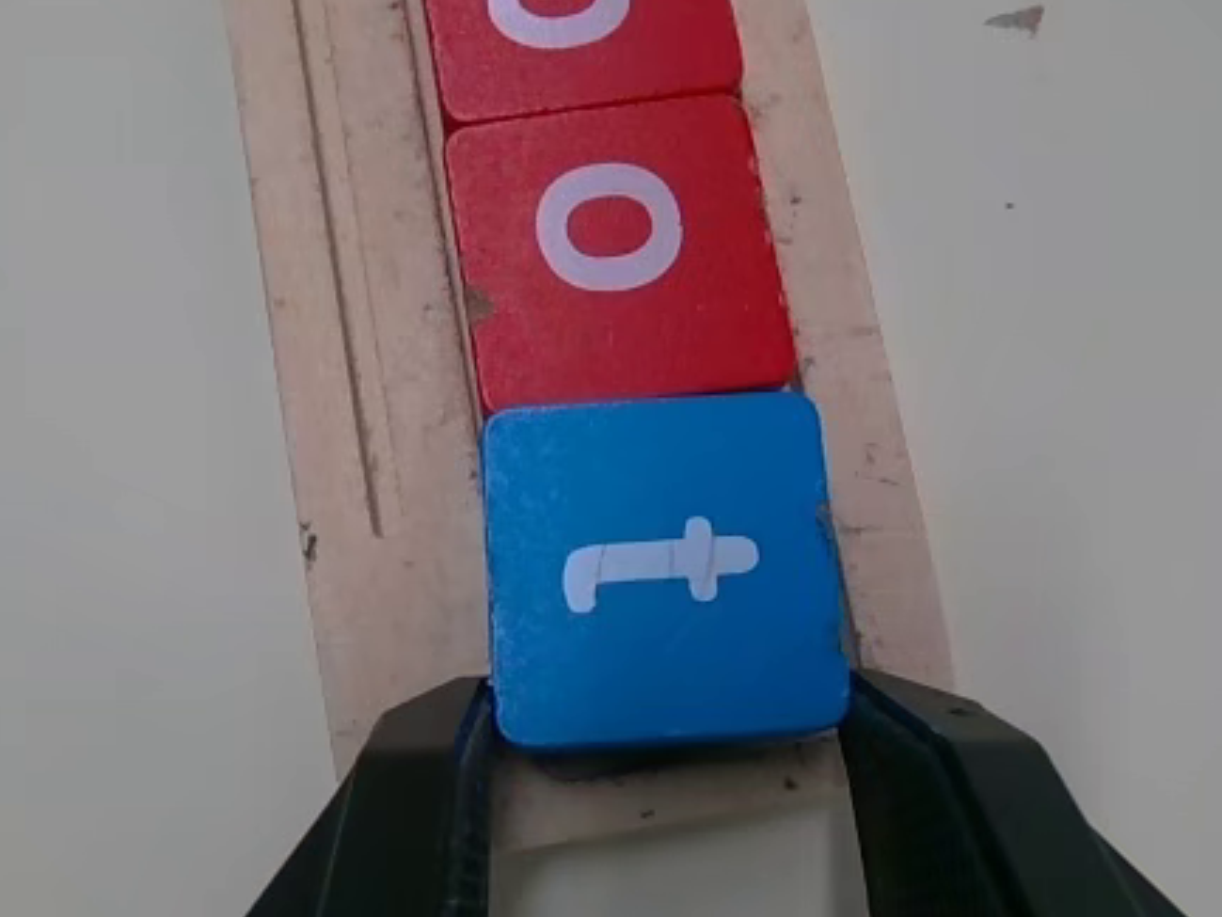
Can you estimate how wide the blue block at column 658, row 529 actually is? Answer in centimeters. 2.9 centimeters
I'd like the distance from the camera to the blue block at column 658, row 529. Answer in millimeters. 93 millimeters
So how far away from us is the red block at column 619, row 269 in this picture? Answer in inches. 4.3 inches
